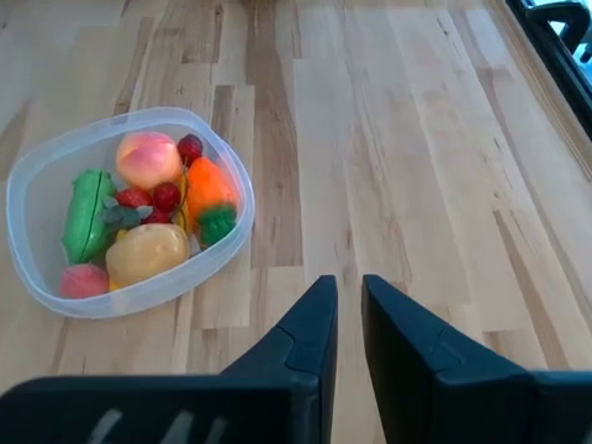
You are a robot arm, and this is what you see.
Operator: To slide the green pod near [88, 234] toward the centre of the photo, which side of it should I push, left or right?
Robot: left
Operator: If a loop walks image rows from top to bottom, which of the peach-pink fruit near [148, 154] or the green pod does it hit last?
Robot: the green pod
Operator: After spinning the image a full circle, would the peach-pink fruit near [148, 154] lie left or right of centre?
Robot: left
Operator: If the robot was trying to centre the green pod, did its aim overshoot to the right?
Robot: yes
